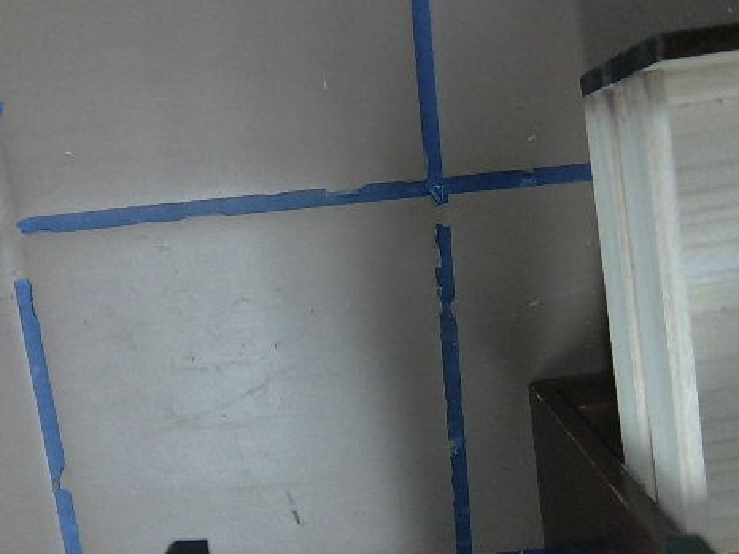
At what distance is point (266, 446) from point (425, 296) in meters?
0.13

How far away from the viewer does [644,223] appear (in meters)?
0.28

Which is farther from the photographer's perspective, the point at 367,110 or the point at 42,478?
the point at 42,478

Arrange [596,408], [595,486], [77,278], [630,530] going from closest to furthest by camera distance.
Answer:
1. [630,530]
2. [595,486]
3. [596,408]
4. [77,278]

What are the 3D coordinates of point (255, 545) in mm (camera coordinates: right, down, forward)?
(-71, 167, 455)

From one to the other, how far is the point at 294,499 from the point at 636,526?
8.73 inches

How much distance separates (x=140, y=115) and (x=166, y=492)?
224 mm

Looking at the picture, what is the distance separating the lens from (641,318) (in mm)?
296

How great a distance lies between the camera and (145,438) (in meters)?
0.44

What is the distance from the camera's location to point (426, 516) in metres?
0.46

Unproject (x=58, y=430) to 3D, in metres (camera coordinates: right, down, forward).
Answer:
(-0.185, 0.092, 0.437)

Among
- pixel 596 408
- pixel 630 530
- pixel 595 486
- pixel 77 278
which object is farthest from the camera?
pixel 77 278

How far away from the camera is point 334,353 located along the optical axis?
1.429 feet

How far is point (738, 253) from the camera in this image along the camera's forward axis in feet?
1.03

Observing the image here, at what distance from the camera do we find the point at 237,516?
0.45 m

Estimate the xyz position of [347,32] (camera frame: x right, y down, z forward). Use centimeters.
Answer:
(-1.2, -13.3, 40.5)

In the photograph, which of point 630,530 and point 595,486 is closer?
point 630,530

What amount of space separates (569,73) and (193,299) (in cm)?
24.8

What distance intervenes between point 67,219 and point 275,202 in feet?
0.38

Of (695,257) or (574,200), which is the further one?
(574,200)

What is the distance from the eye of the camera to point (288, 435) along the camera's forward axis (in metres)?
0.44

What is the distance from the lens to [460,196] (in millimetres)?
422
